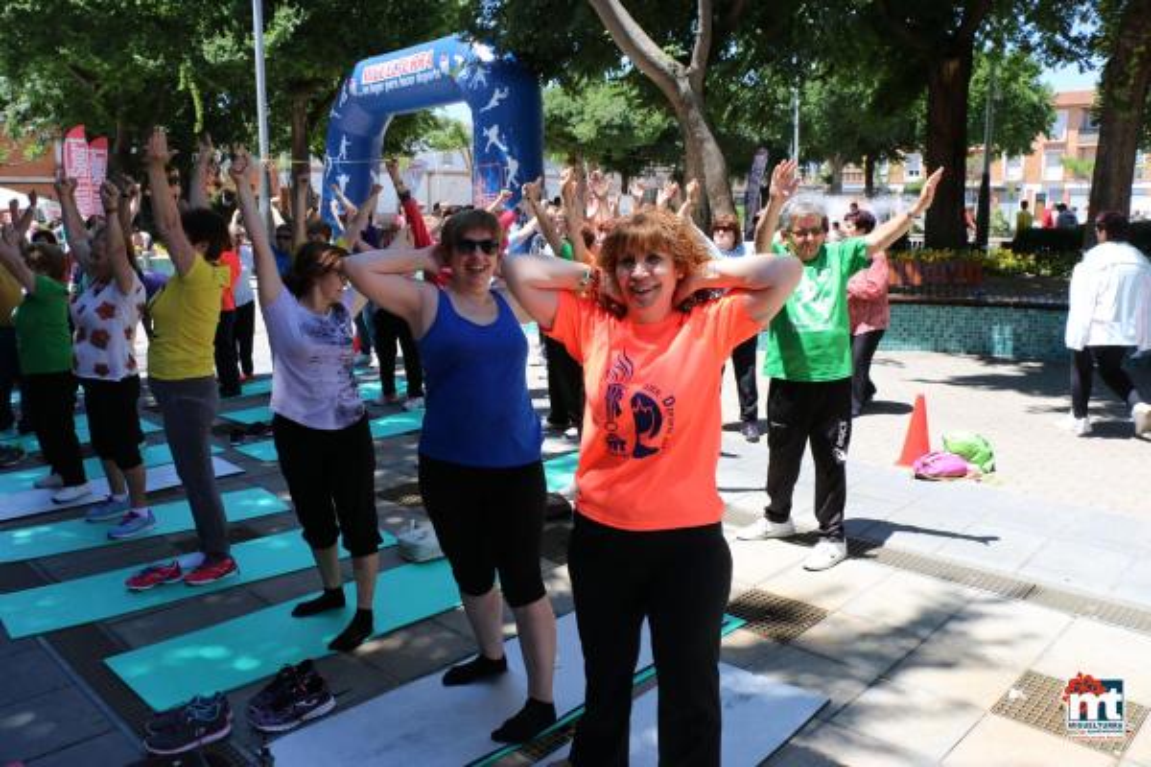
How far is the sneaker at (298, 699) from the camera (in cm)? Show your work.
Opposite edges: (248, 717), (327, 685)
Physical size across the line of sight: about 33.4 cm
Size in the image = sqrt((327 - 248)^2 + (717 - 685)^2) = 85 px
Focal length: about 890 px
Depth = focal length * physical size / size in the image = 890 * 33.4 / 85 = 349.7 cm
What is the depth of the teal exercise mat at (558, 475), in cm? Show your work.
Opposite edges: (564, 454), (564, 493)
Physical size across the line of sight: about 30.2 cm
Size in the image = 493 - 454 = 39 px
Depth = focal length * physical size / size in the image = 890 * 30.2 / 39 = 689.2 cm
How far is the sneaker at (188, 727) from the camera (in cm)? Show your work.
Opposite edges: (143, 741), (231, 710)
Physical size across the line of sight: about 33.4 cm
Size in the image = sqrt((231 - 143)^2 + (741 - 710)^2) = 93 px
Depth = focal length * physical size / size in the image = 890 * 33.4 / 93 = 319.6 cm
